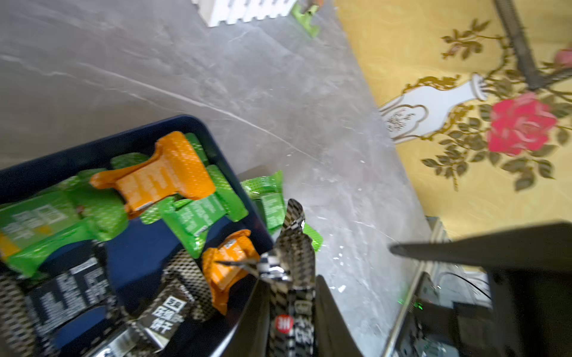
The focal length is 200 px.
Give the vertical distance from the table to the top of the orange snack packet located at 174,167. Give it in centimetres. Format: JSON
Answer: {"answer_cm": 4.4}
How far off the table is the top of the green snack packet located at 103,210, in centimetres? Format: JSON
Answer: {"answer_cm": 2.8}
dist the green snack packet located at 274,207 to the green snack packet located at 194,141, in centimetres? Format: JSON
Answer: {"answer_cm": 12.7}
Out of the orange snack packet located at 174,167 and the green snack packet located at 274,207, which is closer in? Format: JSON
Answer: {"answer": "orange snack packet"}
